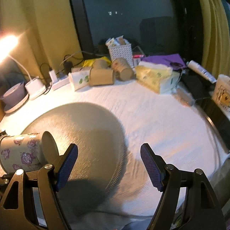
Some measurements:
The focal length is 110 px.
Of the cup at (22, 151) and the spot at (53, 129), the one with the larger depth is the spot at (53, 129).
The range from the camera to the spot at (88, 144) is 7.8 inches.
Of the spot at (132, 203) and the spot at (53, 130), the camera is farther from the spot at (53, 130).
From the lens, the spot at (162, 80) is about 10.2 inches away.
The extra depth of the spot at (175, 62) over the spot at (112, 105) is 3.8 inches.
